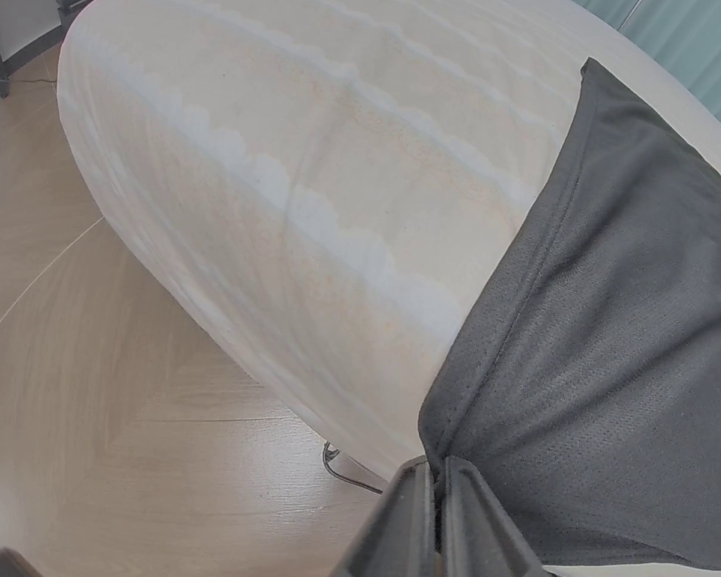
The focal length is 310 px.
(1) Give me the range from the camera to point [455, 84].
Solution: 17.1 centimeters.
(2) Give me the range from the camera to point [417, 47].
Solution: 18.9 centimeters.
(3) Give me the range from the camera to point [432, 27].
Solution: 21.4 centimeters.
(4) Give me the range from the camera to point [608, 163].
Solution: 15.0 centimeters.
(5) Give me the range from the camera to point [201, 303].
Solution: 25.1 centimeters.
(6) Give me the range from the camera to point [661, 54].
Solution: 78.4 centimeters.
